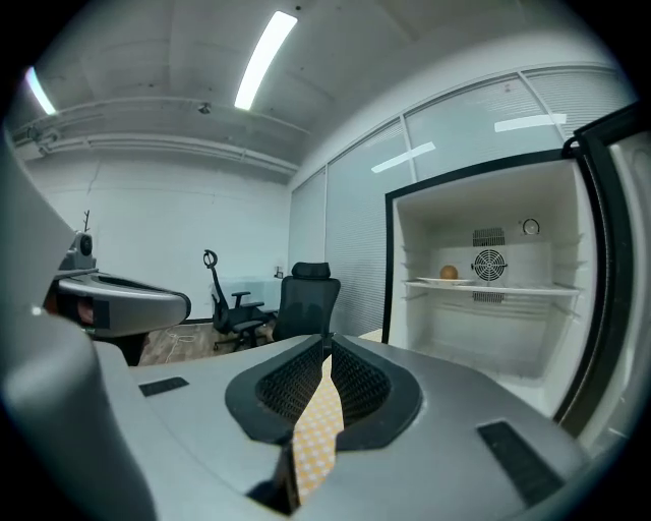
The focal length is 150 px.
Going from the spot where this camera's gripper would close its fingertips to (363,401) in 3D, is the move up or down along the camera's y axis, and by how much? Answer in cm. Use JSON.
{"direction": "down", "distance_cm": 1.8}

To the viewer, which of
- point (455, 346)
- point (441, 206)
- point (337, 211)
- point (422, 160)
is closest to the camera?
point (441, 206)

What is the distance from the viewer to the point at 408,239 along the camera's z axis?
13.77 inches

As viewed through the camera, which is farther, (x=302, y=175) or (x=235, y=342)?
(x=302, y=175)

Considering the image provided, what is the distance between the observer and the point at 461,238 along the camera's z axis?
35.8 centimetres

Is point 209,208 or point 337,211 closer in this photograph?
point 337,211

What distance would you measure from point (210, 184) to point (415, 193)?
9.838 feet

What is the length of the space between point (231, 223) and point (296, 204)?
1.153 metres

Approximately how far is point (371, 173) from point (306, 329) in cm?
148.0

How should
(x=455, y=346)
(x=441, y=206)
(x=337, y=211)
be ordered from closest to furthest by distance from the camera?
(x=441, y=206), (x=455, y=346), (x=337, y=211)

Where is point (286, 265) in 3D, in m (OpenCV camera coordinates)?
(-0.733, 0.099, 2.785)

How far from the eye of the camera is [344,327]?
61.20 inches

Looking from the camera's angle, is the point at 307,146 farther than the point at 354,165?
Yes

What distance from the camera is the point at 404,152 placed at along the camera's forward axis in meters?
1.032

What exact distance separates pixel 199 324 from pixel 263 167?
9.400 feet

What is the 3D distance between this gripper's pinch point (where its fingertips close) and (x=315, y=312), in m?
1.102

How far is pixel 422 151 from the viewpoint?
0.909 m

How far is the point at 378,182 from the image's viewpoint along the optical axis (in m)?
1.250

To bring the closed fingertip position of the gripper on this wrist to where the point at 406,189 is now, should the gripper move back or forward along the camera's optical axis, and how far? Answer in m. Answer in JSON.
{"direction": "forward", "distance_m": 0.199}

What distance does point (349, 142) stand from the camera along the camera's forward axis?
4.990ft

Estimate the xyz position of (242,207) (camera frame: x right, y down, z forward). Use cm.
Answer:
(-143.3, -90.7, 238.0)

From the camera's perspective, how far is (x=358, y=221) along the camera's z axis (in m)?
1.438

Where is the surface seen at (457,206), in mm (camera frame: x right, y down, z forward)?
(309, -127, 286)

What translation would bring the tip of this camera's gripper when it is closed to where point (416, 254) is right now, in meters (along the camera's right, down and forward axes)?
(0.246, -0.066, 0.264)

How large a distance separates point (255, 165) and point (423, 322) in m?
2.985

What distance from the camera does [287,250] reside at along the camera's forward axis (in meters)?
2.788

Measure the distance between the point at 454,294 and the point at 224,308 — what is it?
166.3cm
